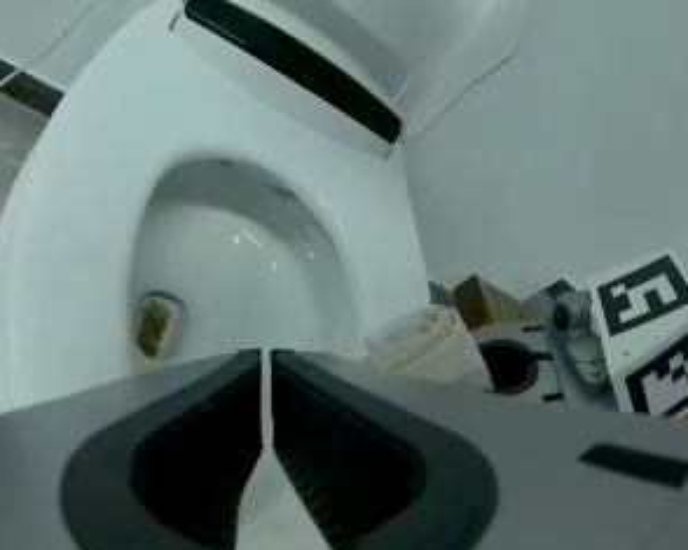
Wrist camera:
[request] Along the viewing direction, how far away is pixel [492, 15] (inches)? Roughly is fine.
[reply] 16
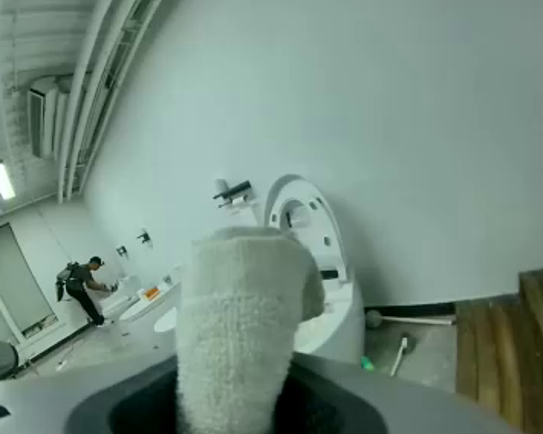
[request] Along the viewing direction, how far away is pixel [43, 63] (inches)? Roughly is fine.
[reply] 47
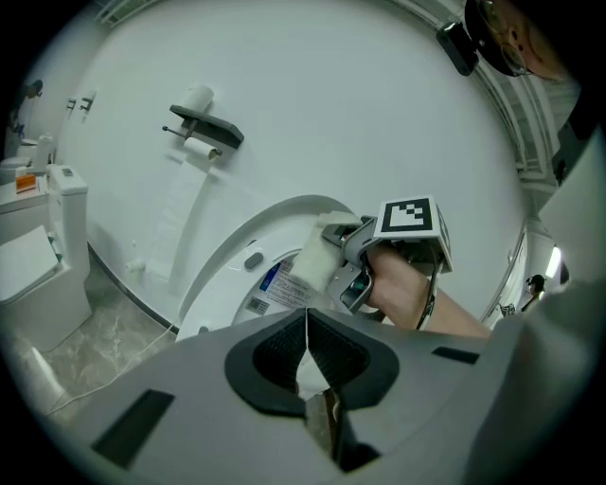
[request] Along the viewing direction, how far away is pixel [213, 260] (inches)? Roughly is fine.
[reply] 9
